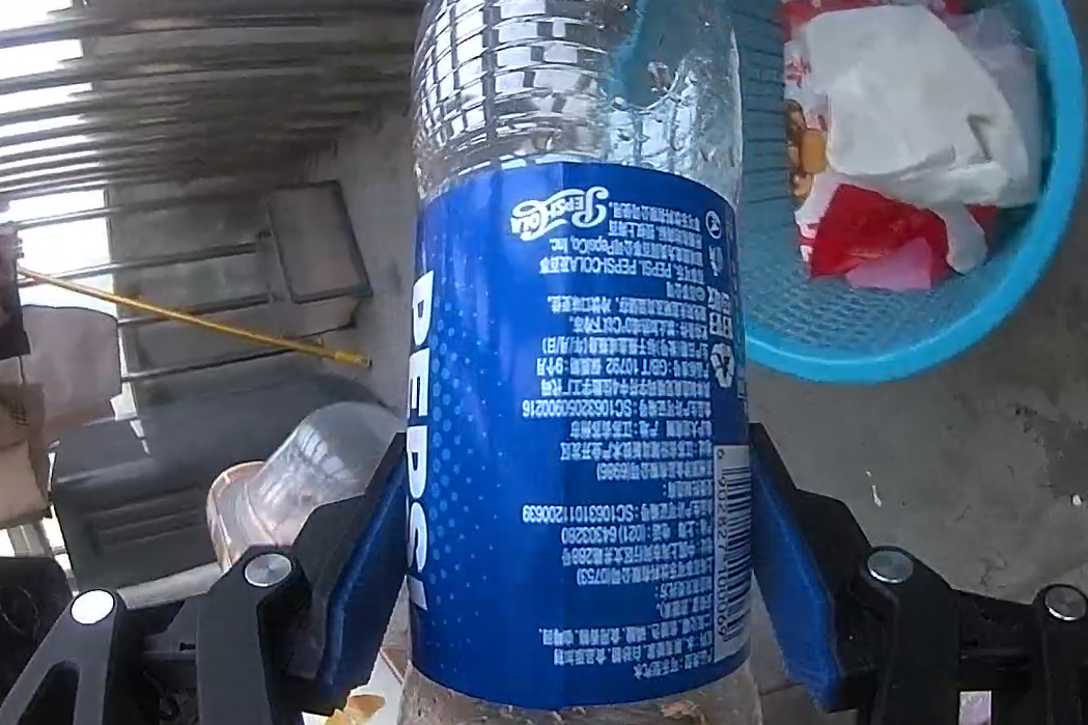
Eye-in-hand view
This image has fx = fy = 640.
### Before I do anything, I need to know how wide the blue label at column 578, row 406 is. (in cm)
About 5.0 centimetres across.

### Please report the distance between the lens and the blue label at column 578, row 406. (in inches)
Close to 3.2 inches.

